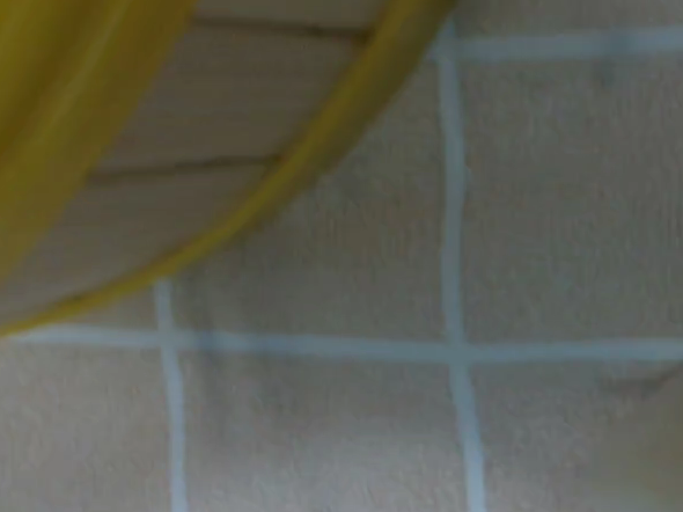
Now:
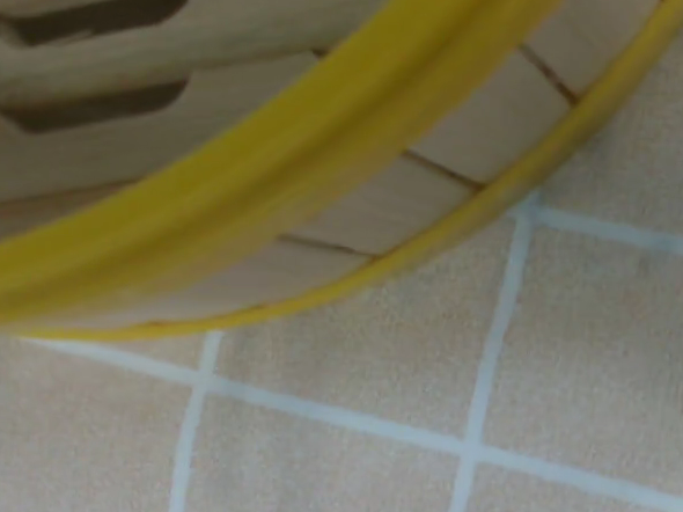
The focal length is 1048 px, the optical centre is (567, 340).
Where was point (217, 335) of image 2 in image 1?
[164, 287]
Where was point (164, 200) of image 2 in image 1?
out of view
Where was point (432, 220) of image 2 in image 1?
[321, 97]
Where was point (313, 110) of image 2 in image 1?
[22, 10]
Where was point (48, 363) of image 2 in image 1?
[11, 360]
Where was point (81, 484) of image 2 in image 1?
[87, 477]
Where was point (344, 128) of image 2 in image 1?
[71, 21]
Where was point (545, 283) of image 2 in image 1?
[491, 132]
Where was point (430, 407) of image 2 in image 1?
[406, 309]
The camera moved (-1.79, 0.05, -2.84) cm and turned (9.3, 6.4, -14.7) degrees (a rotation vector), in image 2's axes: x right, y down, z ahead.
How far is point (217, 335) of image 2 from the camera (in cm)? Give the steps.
In image 1: (164, 287)
Lens distortion: small
With the camera's turn undone = (164, 287) rotated by (-9.3, -6.4, 14.7) degrees = (32, 336)
Shift in x = 32 - 217 = -185 px
Pixels from centre = 32 - 567 = -535 px
Depth = (focal length × move right - pixels from centre × move ahead) / shift = (1048 × (-1.79) - (-535) × (-2.84)) / (-185) = (-1875.92 - 1519.4) / (-185) = -3395.32 / (-185) = 18.4 cm
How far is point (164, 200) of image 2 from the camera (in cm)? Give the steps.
In image 1: out of view, so can't triangulate
Estimated depth ≈ 11.0 cm
